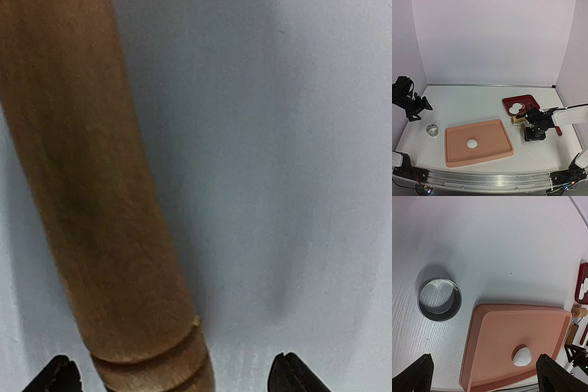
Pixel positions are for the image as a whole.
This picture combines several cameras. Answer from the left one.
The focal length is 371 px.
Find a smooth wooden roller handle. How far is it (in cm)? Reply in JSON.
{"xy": [90, 196], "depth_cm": 7.7}
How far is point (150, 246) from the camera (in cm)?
8.4
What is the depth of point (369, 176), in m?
0.095
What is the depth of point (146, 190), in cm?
8.4
